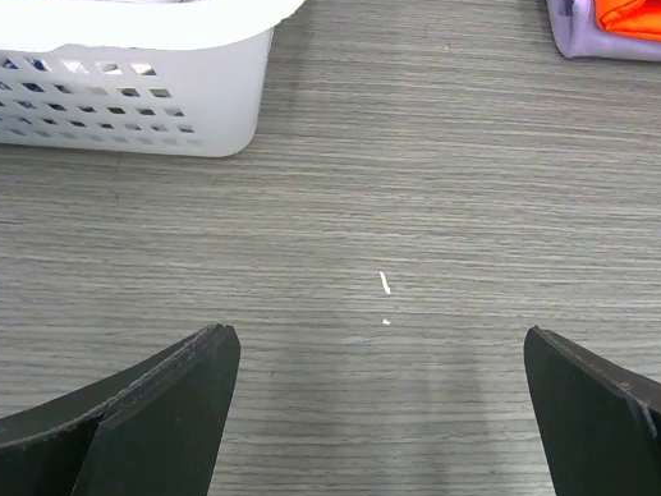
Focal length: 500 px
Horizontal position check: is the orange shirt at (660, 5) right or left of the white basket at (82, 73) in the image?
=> right
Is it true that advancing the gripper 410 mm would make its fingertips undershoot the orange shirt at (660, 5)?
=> no
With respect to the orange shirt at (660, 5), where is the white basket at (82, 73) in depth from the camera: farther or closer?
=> closer
